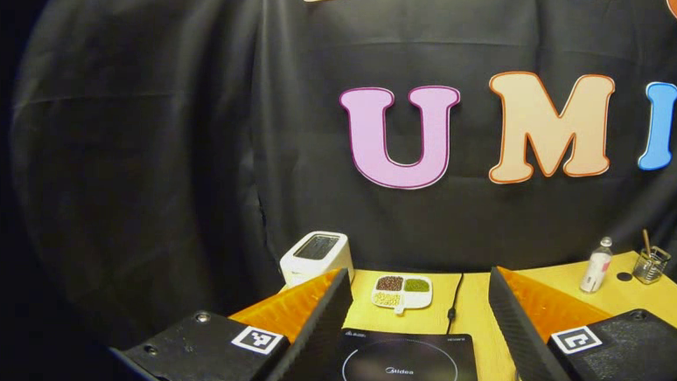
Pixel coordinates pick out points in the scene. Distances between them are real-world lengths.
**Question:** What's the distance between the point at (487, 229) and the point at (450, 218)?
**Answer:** Around 0.117 m, point to point.

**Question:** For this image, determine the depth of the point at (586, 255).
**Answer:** It's about 0.619 m away.

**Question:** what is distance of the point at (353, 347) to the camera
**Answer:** It's roughly 0.490 m from the lens.

